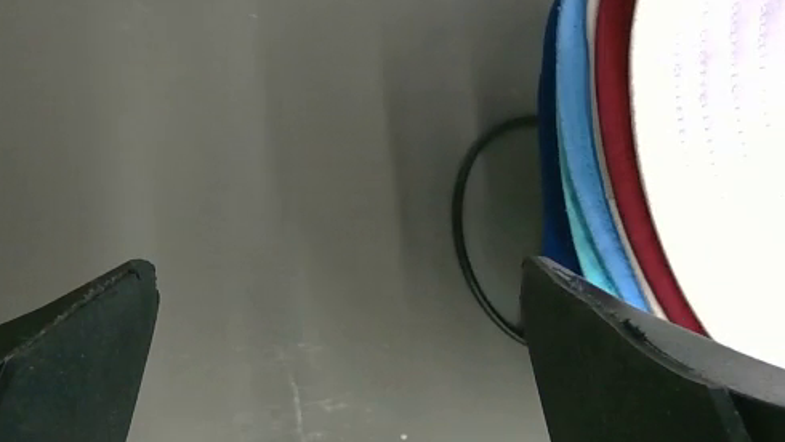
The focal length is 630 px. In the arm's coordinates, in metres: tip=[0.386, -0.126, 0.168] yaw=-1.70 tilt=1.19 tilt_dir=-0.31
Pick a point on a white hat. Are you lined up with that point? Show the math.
White hat: at (731, 55)
Spot straight below the gripper: (201, 321)
Gap right in the picture ≈ 0.120 m
Gap up in the picture ≈ 0.071 m
Picture right, in the arm's axes = (cos(yaw), sin(yaw)) = (cos(-1.70), sin(-1.70)) = (-0.129, -0.992)
Picture up, in the arm's axes = (-sin(yaw), cos(yaw)) = (0.992, -0.129)
Move = gap right · picture right + gap up · picture up = 0.120 · (-0.129, -0.992) + 0.071 · (0.992, -0.129) = (0.055, -0.128) m
Goal = tip + move = (0.386, -0.126) + (0.055, -0.128) = (0.441, -0.254) m
Length of the move = √(0.055² + (-0.128)²) = 0.139 m
Lined up (within 0.02 m)? 0.139 ≥ 0.02, so no
